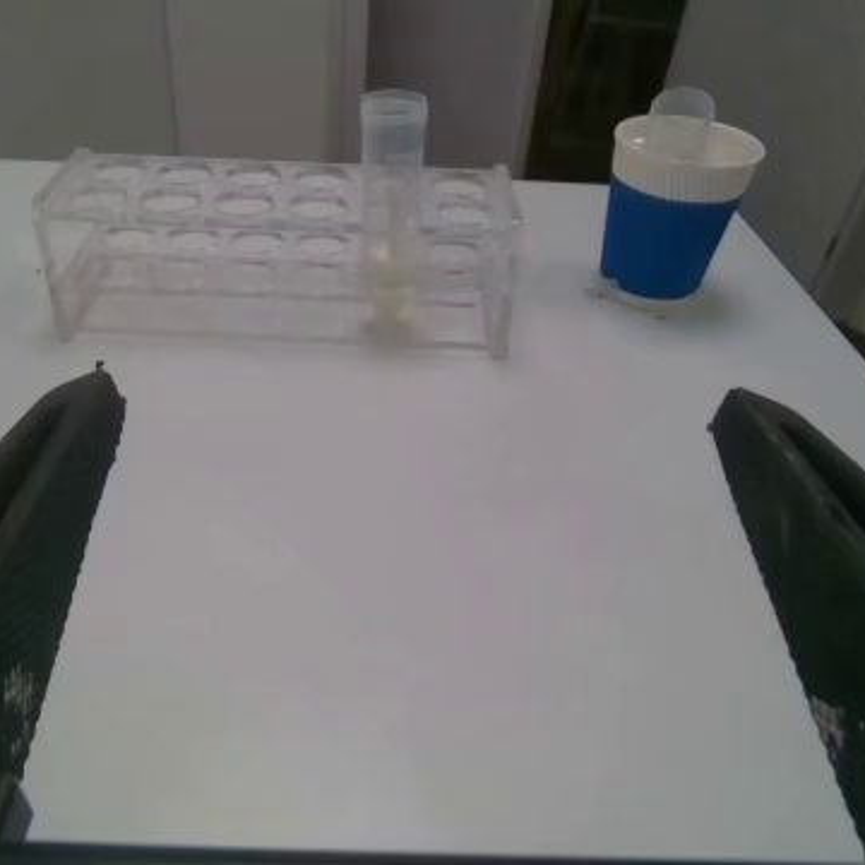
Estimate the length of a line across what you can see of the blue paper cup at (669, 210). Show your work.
True size ≈ 6.3 cm
Endpoints: (610, 203), (729, 217)
Size in pixels = √((729 - 610)² + (217 - 203)²) = 120 px
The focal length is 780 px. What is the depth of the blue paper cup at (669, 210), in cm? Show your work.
Distance = focal length × true size / size in pixels = 780 × 6.3 / 120 = 41.0 cm
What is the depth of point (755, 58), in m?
1.397
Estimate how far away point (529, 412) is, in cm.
37.9
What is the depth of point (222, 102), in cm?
123.1
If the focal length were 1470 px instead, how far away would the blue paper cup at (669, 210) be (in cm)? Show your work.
Distance = focal length × true size / size in pixels = 1470 × 6.3 / 120 = 77.2 cm
